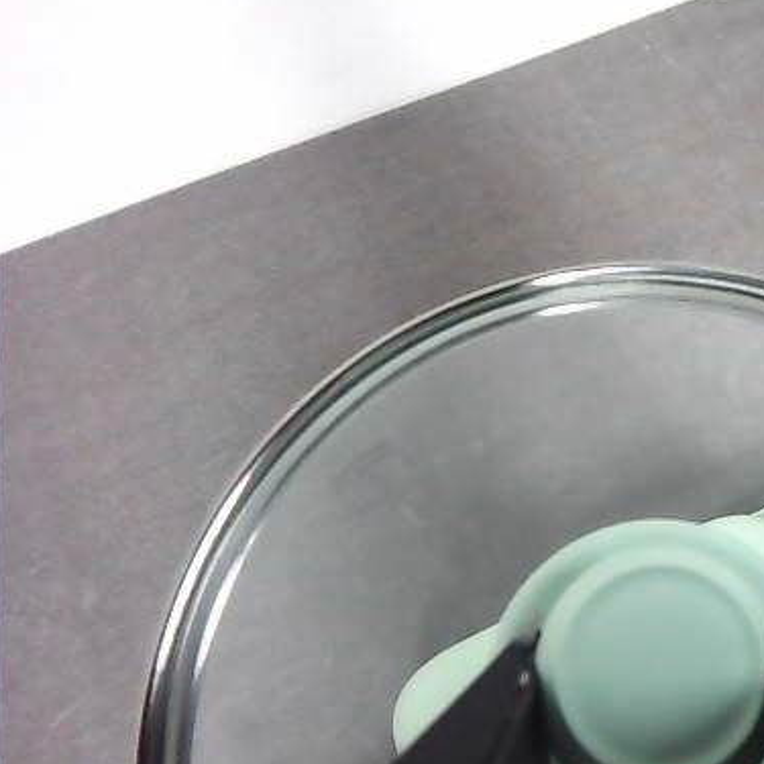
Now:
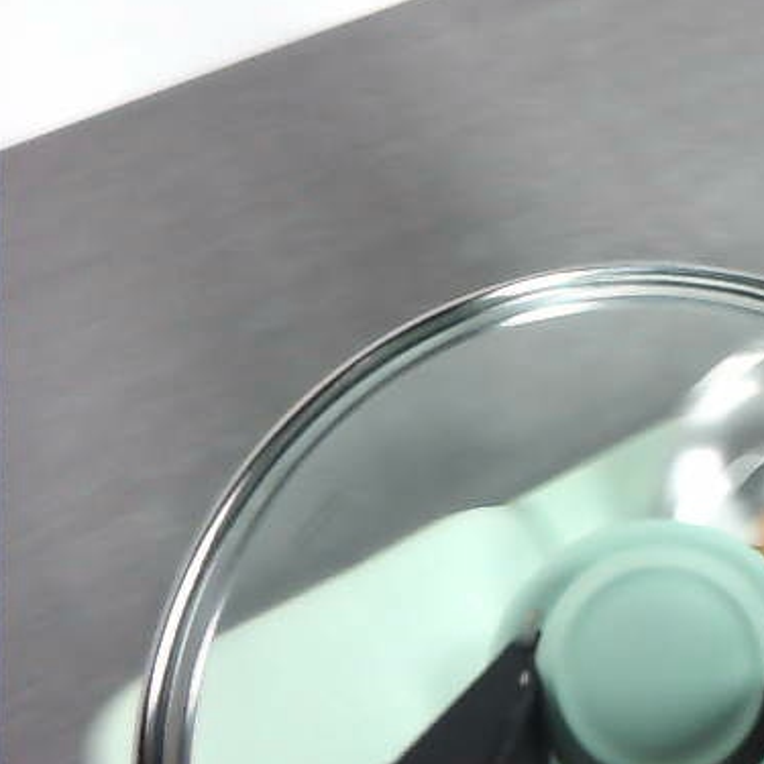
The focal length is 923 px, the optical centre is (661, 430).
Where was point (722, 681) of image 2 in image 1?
moved
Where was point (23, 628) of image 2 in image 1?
[278, 618]
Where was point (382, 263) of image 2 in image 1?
hidden
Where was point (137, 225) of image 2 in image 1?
[377, 239]
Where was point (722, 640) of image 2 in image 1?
moved
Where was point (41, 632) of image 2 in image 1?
[295, 623]
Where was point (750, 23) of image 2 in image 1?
out of view
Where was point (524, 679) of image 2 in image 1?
on the gripper
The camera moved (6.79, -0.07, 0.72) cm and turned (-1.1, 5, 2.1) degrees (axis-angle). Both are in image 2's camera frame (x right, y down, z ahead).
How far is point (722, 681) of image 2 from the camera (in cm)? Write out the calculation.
Same point in image 1: it moved, so can't triangulate
Depth by eye ≈ 10.5 cm
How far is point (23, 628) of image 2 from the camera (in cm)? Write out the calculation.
Same point in image 1: (278, 618)
Lens distortion: small
Without the rotation = (278, 618) rotated by (1.1, -5, -2.1) degrees = (189, 623)
Shift in x = 189 − 23 = 166 px
Pixels from centre = 189 − 661 = -472 px
Depth = (focal length × move right − pixels from centre × move ahead) / shift = (923 × 6.79 − (-472) × 0.72) / 166 = (6267.17 − (-339.84)) / 166 = 6607.01 / 166 = 39.8 cm
